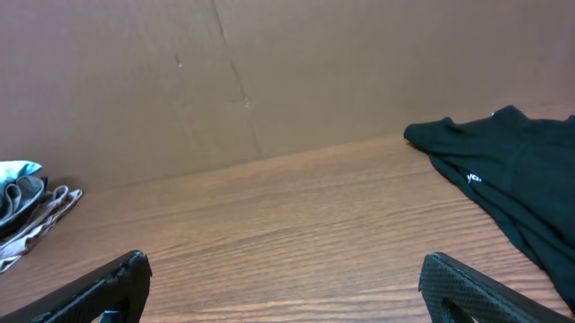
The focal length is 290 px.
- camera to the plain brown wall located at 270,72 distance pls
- 56.3 centimetres.
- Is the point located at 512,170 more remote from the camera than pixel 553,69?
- No.
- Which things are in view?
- Wooden surface, brownish backdrop, dark fabric, bundled fabric, two gripper fingers
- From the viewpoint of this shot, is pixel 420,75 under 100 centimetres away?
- Yes.
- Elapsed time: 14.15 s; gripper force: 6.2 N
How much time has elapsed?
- The elapsed time is 14.15 s.
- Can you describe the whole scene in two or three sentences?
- A light brown wooden surface stretches across the view, with a plain brownish upright panel behind it. A dark piece of fabric lies at the right, and a small pile of light and dark fabric sits at the left edge. Two dark gripper fingers reach in from the bottom corners.
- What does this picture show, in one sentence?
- It shows a wooden surface in front of a plain brownish backdrop, with dark fabric on the right, some bundled fabric on the left, and two dark gripper fingers at the bottom.
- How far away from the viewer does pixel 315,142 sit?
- 62.9 centimetres.
